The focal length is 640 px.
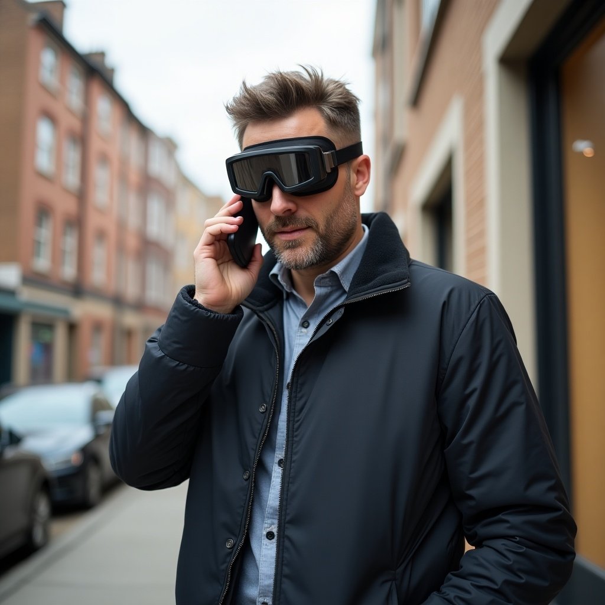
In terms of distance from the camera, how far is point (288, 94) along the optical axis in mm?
1781

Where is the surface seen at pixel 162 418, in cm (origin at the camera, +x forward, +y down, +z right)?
(172, 31, -38)

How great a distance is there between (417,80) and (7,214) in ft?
57.1

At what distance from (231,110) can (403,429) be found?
103 centimetres

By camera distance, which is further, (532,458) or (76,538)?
(76,538)

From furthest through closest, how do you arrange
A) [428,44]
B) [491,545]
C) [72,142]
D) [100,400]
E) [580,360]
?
1. [72,142]
2. [100,400]
3. [428,44]
4. [580,360]
5. [491,545]

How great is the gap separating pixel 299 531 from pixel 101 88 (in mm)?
27748

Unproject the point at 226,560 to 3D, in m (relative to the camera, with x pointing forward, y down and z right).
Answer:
(1.63, 0.66, -0.19)

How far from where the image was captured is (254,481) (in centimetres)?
167

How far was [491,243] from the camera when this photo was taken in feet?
12.1

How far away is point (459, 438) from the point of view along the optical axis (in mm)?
1516

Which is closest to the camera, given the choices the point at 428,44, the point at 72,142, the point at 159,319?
the point at 428,44

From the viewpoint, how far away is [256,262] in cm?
199

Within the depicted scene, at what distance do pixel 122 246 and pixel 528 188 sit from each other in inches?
1148

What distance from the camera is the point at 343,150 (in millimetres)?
1846

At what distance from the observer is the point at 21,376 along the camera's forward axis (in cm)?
2038

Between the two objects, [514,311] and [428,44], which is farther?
[428,44]

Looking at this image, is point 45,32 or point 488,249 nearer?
point 488,249

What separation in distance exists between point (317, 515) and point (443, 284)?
2.18 ft

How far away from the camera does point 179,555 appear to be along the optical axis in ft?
5.95

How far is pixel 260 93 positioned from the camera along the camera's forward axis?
5.82 ft

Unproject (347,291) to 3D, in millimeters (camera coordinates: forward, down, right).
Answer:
(1830, -31, 127)

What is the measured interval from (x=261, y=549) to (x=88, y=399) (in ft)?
26.3
